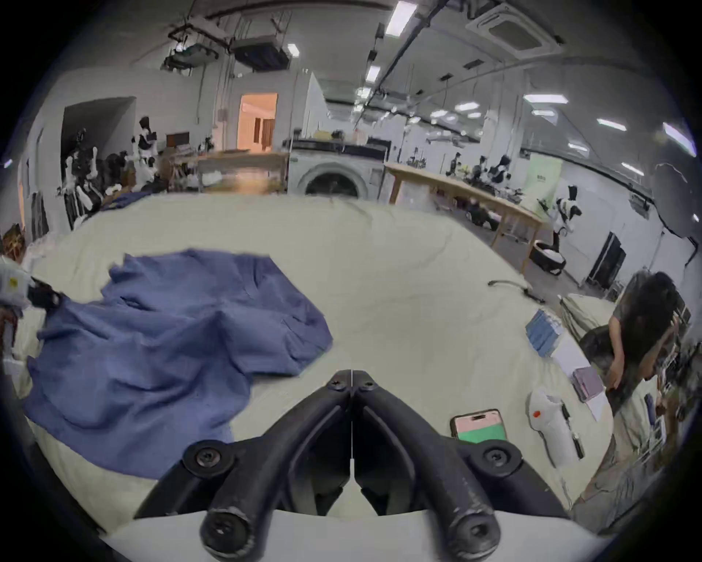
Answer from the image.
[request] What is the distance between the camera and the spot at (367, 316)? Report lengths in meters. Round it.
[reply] approximately 0.31 m
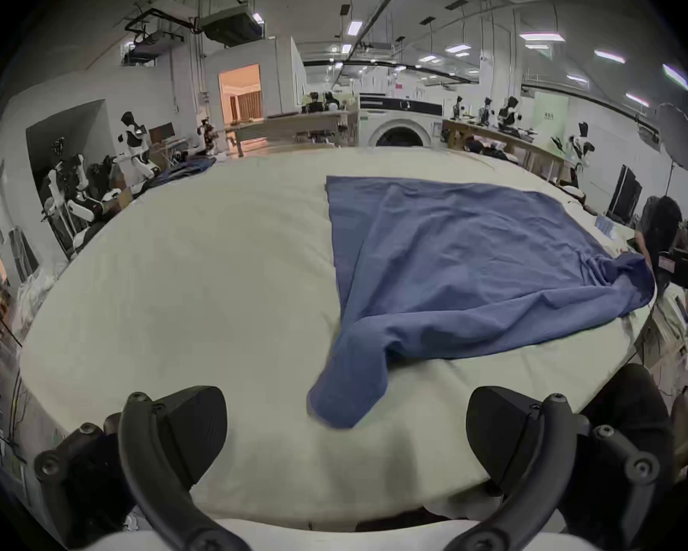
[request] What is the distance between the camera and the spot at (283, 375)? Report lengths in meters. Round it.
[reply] approximately 0.16 m
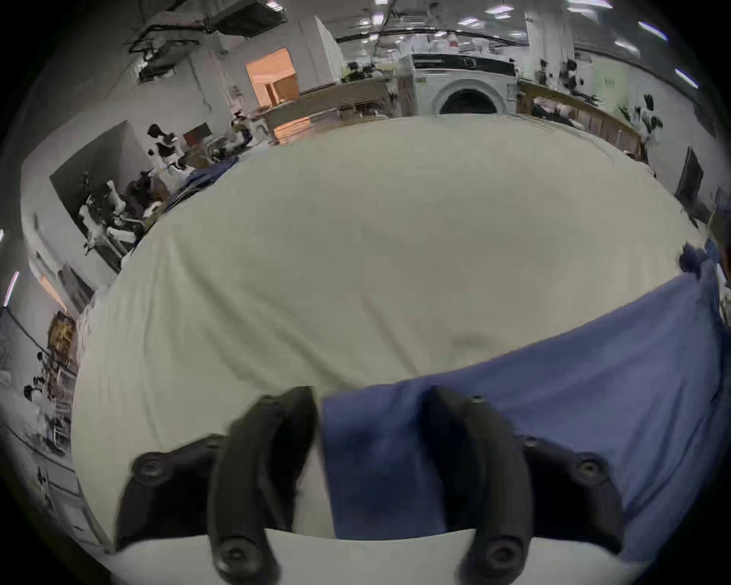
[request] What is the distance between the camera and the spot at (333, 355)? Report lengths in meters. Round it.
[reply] approximately 0.13 m
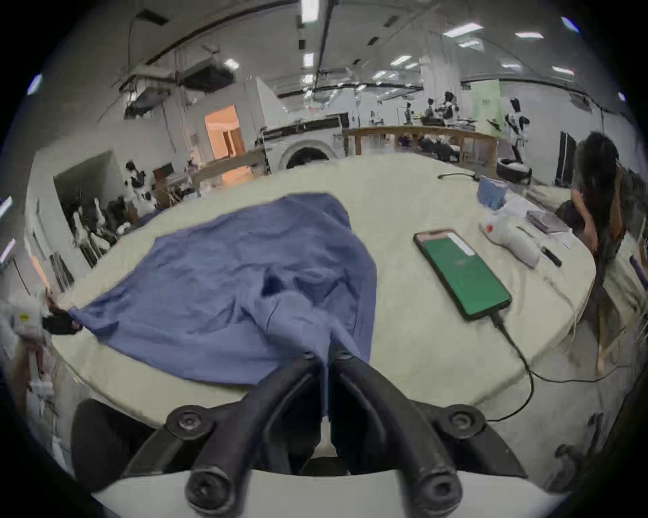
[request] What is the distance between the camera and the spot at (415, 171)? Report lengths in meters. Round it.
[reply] approximately 0.58 m
